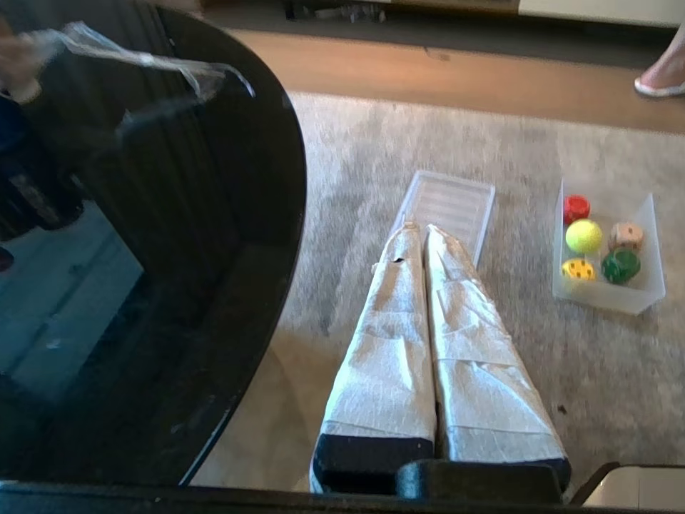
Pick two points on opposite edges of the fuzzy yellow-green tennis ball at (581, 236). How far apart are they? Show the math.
Physical size: about 6.9 cm
Edge pixels: (565, 236), (602, 236)
Apparent size = 602 - 565 = 37 px
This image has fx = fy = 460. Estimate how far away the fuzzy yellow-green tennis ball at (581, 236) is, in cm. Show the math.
Depth = focal length * physical size / apparent size = 460 * 6.9 / 37 = 85.8 cm
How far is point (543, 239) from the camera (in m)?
0.961
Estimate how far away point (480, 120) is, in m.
1.215
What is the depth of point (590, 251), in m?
0.907
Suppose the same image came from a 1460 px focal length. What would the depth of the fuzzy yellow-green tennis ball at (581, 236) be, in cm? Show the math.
Depth = focal length * physical size / apparent size = 1460 * 6.9 / 37 = 272.3 cm
